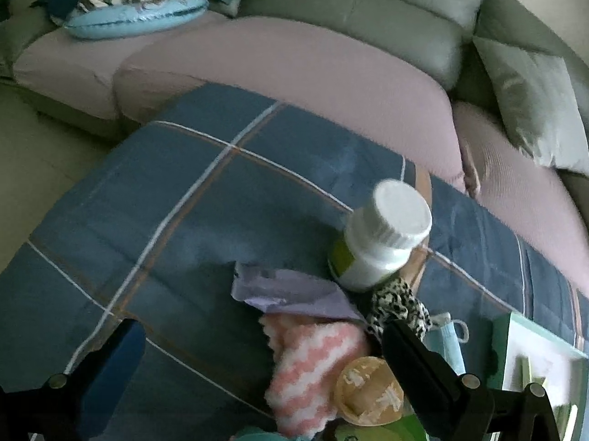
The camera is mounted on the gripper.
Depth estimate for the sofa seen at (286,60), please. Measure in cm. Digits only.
47.1
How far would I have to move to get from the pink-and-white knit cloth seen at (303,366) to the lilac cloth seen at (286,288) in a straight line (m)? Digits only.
0.066
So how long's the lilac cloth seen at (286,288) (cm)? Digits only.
8.8
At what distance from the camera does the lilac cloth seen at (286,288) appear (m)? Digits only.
0.212
